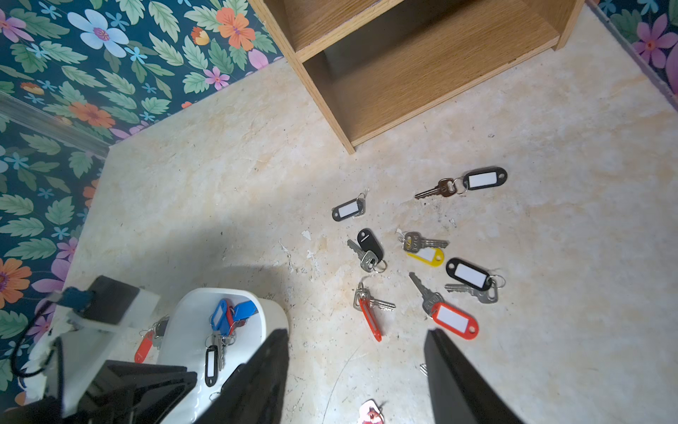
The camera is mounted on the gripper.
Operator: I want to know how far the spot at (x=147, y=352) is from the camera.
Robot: About 404 mm.
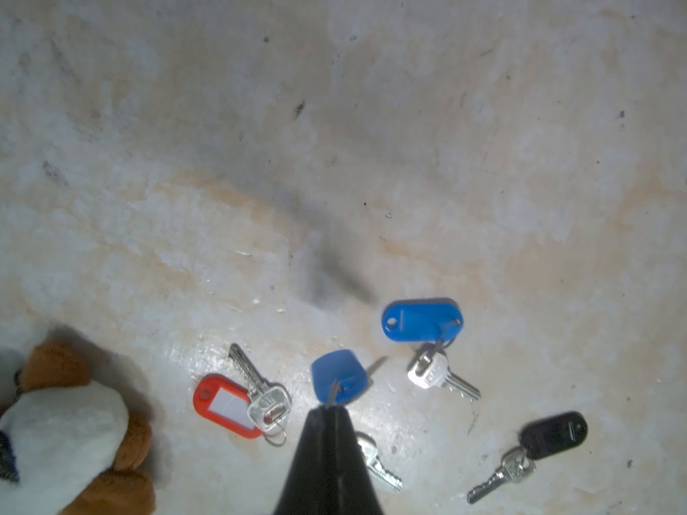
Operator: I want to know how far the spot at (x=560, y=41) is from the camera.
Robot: About 159 mm.
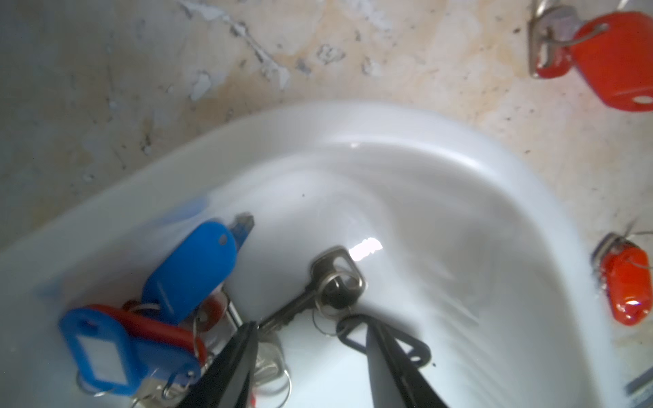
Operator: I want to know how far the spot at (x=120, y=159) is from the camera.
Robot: About 89 mm.
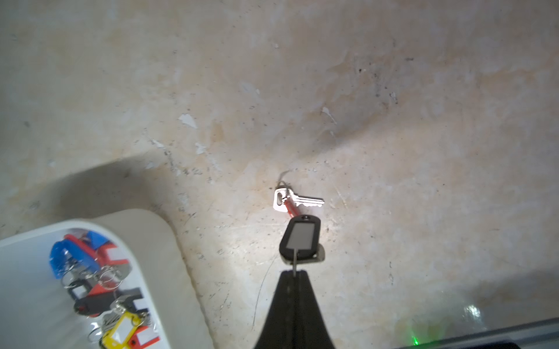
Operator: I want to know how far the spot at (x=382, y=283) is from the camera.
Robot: About 218 mm.
